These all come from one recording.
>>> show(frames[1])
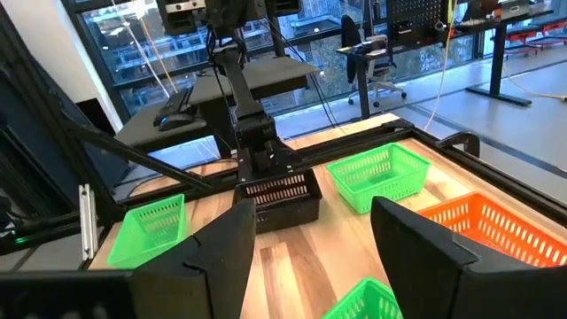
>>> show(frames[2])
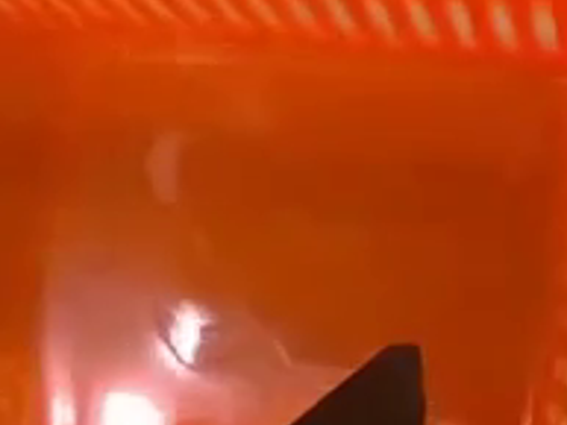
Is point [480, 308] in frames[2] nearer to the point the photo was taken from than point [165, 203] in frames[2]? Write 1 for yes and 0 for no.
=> 1
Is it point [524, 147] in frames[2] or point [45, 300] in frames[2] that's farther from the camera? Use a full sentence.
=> Comparing point [45, 300] in frames[2] and point [524, 147] in frames[2], the more distant object is point [45, 300] in frames[2].
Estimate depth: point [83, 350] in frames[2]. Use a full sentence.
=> The distance from the camera to point [83, 350] in frames[2] comes out to 19 centimeters.
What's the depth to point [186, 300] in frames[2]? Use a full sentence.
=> Point [186, 300] in frames[2] appears at a camera distance of 18 centimeters.
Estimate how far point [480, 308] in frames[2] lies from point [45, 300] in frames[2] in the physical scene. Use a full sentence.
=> The segment joining point [45, 300] in frames[2] and point [480, 308] in frames[2] has a length of 8 centimeters.
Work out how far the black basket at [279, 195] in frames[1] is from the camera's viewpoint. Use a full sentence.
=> Measured from the camera, the black basket at [279, 195] in frames[1] is 57 centimeters away.
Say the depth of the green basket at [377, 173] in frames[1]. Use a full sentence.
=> The depth of the green basket at [377, 173] in frames[1] is 59 centimeters.
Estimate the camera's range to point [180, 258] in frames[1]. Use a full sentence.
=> Point [180, 258] in frames[1] appears at a camera distance of 6 centimeters.
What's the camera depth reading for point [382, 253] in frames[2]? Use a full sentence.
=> The depth of point [382, 253] in frames[2] is 17 centimeters.
